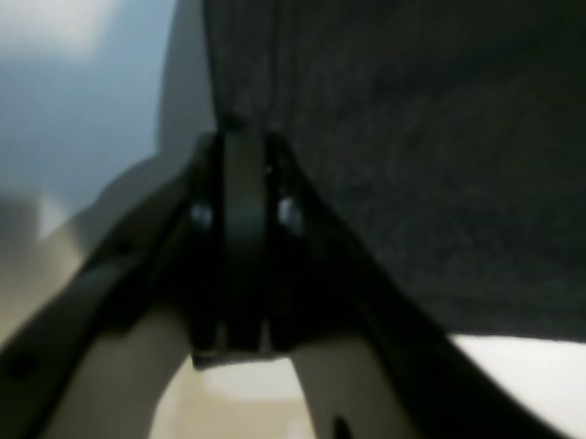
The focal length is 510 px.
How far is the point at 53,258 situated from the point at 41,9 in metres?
0.07

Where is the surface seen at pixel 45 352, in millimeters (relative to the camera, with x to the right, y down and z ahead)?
(-30, 16, 61)

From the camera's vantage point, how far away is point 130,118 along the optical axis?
0.13 metres

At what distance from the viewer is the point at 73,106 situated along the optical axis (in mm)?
130

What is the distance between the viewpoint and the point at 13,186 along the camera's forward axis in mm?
131

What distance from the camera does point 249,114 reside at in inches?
5.17

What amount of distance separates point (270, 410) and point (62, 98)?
0.353 ft

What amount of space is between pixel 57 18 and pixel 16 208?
2.03 inches

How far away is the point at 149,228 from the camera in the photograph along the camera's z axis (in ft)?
0.28

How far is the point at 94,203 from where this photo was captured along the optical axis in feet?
0.44

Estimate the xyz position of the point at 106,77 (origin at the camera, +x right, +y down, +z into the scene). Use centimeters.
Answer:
(-4.9, -3.7, 12.9)

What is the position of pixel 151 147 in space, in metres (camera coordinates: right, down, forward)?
(-0.038, -0.019, 0.135)

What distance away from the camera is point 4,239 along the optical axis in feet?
0.44

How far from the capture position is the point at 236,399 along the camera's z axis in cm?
15.4

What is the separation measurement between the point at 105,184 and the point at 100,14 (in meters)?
0.04

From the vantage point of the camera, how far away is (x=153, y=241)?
0.271ft

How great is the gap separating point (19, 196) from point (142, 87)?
1.76 inches
